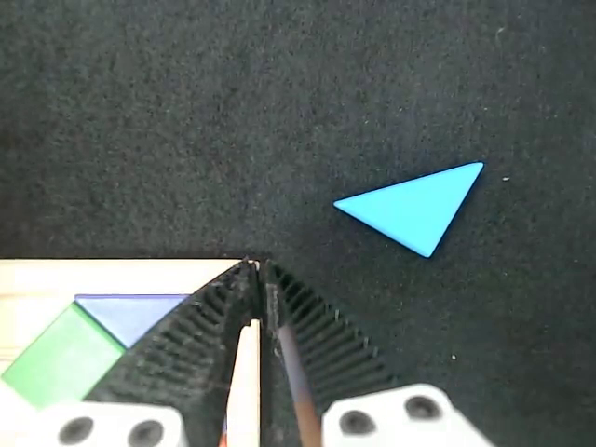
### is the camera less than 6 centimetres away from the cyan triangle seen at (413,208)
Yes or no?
no

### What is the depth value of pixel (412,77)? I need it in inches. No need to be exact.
5

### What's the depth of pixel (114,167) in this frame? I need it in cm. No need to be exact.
14

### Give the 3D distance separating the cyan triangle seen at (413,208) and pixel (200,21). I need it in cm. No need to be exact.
9

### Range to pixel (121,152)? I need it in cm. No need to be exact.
14

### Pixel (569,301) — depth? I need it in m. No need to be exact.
0.14

